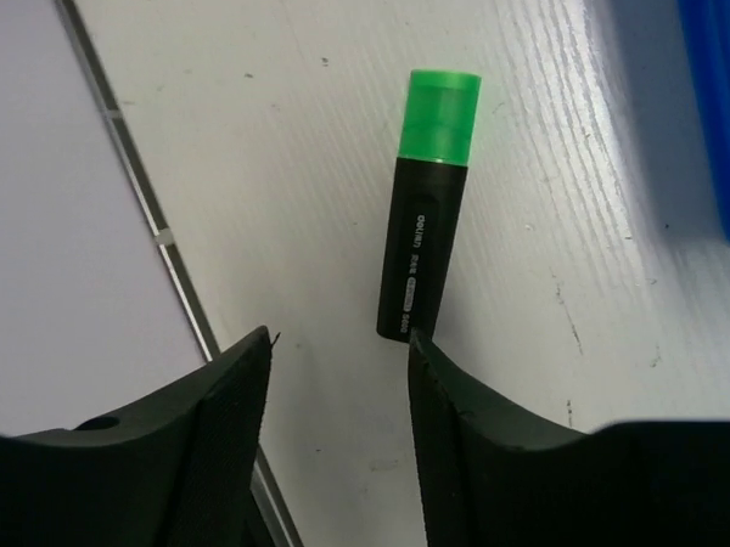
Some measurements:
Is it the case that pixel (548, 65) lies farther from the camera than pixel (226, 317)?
no
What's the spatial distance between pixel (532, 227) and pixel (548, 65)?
roughly 2.3 inches
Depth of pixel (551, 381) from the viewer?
roughly 7.6 inches
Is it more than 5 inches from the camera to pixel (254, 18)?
yes
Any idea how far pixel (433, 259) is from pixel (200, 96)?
roughly 5.0 inches
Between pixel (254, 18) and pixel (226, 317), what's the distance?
roughly 5.2 inches
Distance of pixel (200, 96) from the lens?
roughly 8.4 inches
